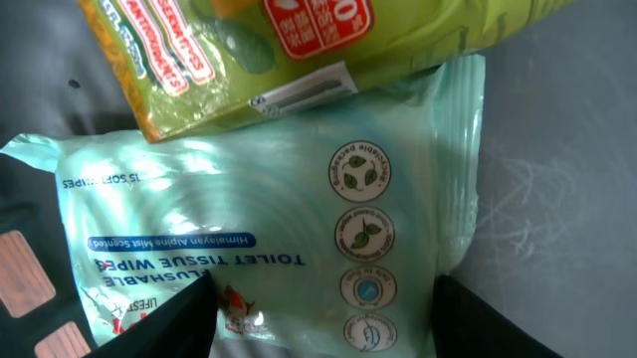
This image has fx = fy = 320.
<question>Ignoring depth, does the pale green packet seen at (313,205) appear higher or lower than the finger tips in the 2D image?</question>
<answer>Higher.</answer>
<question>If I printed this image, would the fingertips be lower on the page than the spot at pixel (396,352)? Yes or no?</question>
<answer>No.</answer>
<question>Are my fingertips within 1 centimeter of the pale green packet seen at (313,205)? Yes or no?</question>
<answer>No.</answer>
